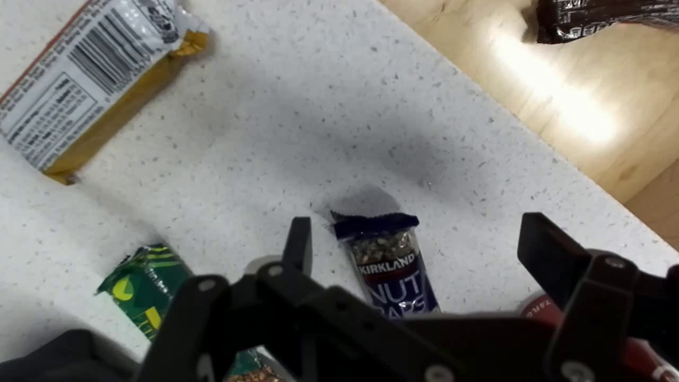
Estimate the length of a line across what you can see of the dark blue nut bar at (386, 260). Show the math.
Actual size ~ 3.6 cm
Edge pixels: (354, 268), (420, 252)
Size in pixels = sqrt((420 - 354)**2 + (268 - 252)**2) = 68 px
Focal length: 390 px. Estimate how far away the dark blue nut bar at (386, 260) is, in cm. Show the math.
Depth = focal length * actual size / size in pixels = 390 * 3.6 / 68 = 20.6 cm
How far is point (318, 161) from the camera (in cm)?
20.3
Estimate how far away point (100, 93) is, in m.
0.176
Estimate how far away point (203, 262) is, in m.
0.231
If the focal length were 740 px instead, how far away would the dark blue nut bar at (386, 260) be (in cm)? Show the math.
Depth = focal length * actual size / size in pixels = 740 * 3.6 / 68 = 39.2 cm
